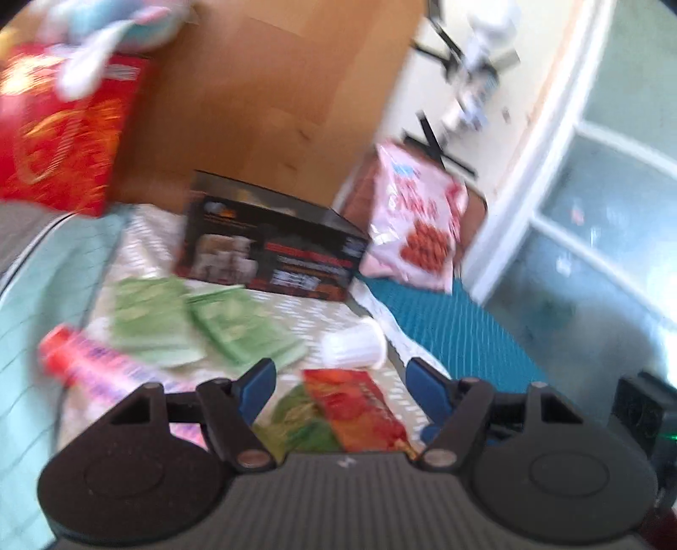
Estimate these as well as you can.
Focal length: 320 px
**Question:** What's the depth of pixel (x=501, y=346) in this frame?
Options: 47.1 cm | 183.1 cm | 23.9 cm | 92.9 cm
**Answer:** 47.1 cm

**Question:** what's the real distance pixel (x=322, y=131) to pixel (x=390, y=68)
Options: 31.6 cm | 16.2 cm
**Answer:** 16.2 cm

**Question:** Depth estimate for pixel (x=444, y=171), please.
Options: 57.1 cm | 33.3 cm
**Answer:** 57.1 cm

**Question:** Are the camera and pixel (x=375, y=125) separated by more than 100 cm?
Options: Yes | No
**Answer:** No

